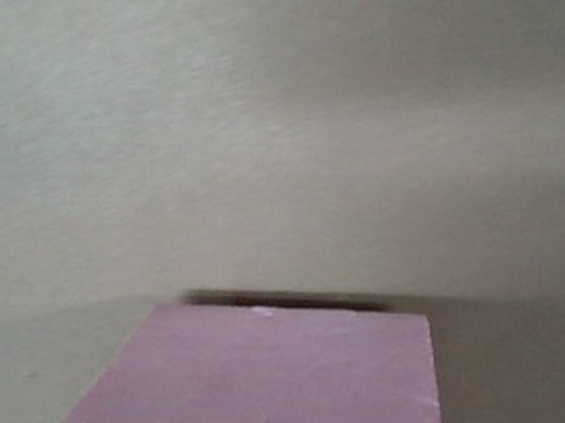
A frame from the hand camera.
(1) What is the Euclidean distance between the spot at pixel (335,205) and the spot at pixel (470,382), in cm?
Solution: 5.5 centimetres
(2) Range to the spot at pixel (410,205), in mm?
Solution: 178 millimetres
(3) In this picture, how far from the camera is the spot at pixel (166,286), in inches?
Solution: 7.5 inches
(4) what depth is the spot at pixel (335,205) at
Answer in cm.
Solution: 18.0 centimetres
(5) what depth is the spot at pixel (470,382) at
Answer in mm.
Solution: 184 millimetres
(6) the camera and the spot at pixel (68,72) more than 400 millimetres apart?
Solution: nope
